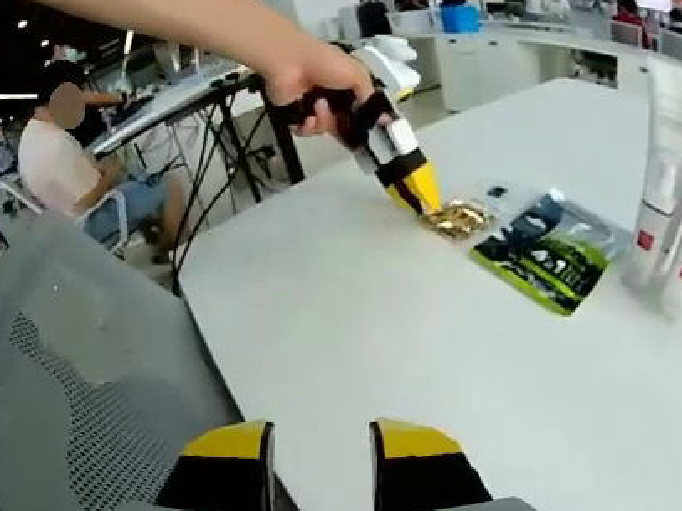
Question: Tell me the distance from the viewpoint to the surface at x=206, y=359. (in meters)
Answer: 0.299 m.

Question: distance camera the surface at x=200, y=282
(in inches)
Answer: I'd estimate 14.7 in.

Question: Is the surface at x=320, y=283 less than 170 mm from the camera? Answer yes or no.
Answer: no

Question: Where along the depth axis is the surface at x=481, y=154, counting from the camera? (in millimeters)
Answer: Roughly 486 mm from the viewpoint.

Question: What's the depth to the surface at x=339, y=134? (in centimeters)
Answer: Somewhere near 34.9 cm.

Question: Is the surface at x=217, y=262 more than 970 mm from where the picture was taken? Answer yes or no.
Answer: no

